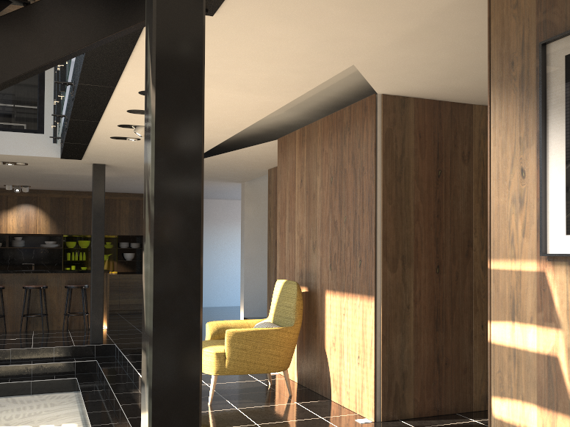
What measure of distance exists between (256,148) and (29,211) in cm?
776

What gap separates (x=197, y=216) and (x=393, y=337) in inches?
135

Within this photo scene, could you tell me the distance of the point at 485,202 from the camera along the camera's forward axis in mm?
5690

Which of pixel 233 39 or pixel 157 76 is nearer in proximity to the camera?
pixel 157 76

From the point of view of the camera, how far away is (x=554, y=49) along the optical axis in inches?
106

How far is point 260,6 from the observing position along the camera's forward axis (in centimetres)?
353

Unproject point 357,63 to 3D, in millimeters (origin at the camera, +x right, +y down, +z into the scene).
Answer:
(503, -1041, 4535)

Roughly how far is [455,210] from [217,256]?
11341mm

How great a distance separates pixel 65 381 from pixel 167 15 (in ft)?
25.5

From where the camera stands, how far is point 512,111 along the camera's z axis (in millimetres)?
2958

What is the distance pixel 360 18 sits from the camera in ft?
12.0

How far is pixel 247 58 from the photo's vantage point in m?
4.46

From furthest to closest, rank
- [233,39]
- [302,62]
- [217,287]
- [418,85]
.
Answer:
[217,287], [418,85], [302,62], [233,39]

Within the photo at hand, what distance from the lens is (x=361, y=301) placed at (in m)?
5.49

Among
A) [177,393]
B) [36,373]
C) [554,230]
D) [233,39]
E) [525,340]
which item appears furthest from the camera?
[36,373]

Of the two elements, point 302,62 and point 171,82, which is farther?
point 302,62

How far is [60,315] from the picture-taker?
37.8ft

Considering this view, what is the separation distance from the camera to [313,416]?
5.42m

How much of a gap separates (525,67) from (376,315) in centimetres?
285

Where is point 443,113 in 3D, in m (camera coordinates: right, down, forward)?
(1.36, -0.86, 5.58)

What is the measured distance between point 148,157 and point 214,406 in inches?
158

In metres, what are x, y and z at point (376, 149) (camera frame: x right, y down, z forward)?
(0.76, -0.53, 5.38)
